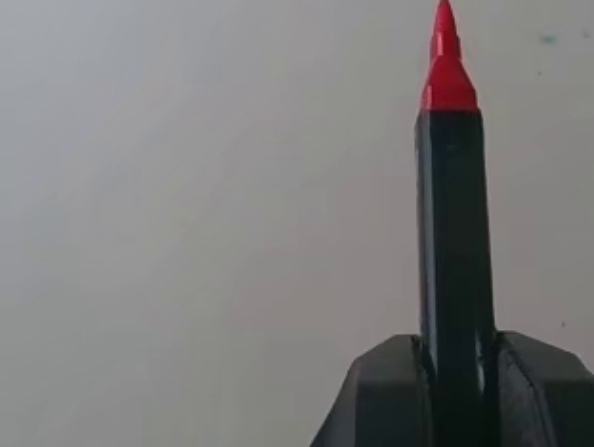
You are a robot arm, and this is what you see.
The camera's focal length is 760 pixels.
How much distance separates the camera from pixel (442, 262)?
9.3cm
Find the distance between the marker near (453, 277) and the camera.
9.2cm
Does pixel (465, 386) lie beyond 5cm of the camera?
yes
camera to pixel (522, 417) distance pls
7.2cm
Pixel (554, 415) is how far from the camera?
6.7cm
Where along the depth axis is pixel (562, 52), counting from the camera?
20.2cm
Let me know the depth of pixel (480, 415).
8.1cm
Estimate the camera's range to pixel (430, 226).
9.6cm
